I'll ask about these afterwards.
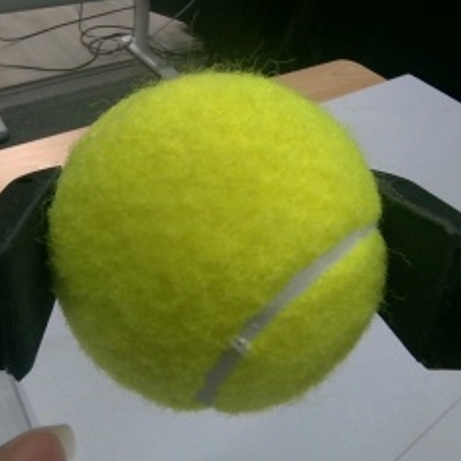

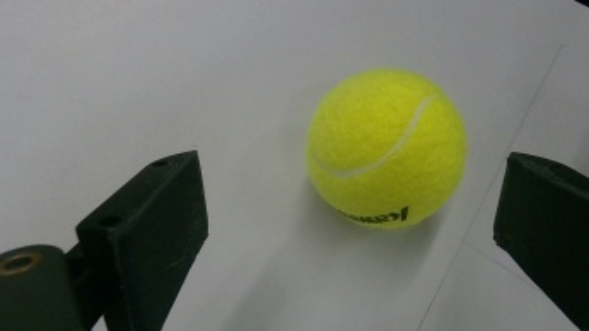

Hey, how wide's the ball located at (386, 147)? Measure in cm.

approximately 6.2 cm

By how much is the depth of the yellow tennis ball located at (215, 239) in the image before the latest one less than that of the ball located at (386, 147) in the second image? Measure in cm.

5.8 cm

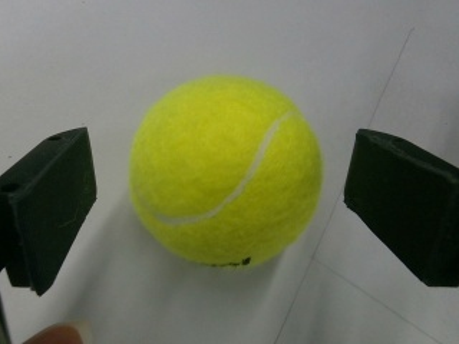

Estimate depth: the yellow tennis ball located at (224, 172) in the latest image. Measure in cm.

approximately 8.0 cm

